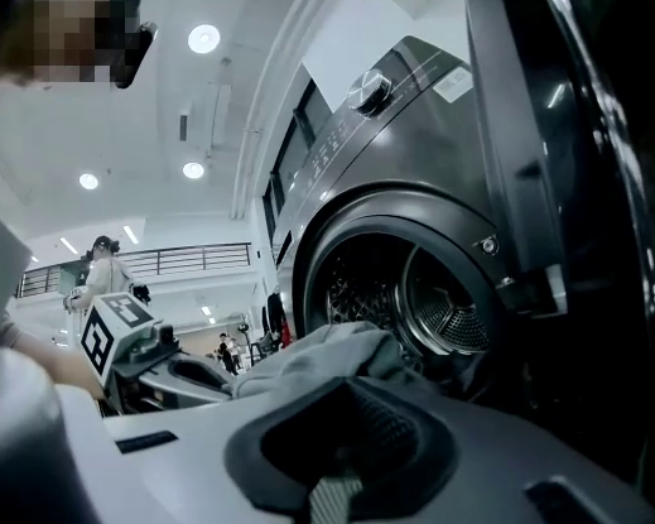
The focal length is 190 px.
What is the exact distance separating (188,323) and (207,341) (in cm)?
83.6

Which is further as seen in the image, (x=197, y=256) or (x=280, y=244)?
(x=197, y=256)

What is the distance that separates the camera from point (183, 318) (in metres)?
4.972

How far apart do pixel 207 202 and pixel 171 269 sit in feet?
7.274

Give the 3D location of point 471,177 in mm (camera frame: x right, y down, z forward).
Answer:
(115, -73, 126)

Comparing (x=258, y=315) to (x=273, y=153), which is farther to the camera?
(x=258, y=315)

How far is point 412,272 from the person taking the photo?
698 millimetres

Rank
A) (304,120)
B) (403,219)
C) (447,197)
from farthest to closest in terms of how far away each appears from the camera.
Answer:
(304,120), (403,219), (447,197)

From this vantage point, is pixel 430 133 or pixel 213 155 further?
pixel 213 155

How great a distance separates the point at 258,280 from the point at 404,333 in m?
5.255

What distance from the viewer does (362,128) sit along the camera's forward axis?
22.5 cm

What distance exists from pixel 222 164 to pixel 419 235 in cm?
580.4

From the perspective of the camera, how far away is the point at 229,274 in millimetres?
5014

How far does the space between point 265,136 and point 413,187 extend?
4.918 metres

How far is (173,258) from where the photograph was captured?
4.580 meters

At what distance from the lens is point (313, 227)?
1.136ft

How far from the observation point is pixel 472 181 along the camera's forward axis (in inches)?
4.95

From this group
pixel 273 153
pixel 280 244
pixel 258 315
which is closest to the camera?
pixel 280 244

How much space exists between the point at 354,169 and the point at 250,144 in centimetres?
509.4

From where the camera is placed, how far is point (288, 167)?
13.329 ft

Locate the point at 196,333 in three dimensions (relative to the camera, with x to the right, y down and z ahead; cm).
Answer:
(-400.4, 206.0, 495.5)

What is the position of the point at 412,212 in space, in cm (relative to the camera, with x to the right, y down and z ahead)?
(9.0, -5.4, 19.1)

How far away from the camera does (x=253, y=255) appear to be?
5588mm
